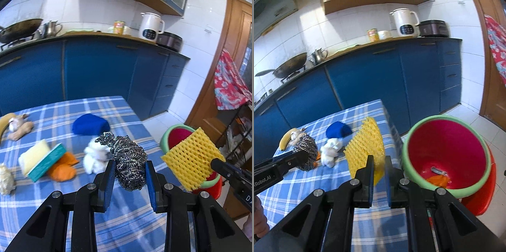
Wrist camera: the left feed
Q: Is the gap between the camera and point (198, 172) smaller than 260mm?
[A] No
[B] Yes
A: B
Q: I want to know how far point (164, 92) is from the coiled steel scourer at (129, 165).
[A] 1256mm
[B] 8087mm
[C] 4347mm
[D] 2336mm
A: A
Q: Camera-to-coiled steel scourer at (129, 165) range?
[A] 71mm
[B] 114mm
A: B
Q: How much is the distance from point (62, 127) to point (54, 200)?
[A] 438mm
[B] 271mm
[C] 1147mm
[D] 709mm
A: B
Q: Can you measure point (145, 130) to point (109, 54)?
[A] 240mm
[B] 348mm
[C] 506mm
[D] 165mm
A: C
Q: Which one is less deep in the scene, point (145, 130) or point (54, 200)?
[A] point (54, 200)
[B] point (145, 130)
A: A
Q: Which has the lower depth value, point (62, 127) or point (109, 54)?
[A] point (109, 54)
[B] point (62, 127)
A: B
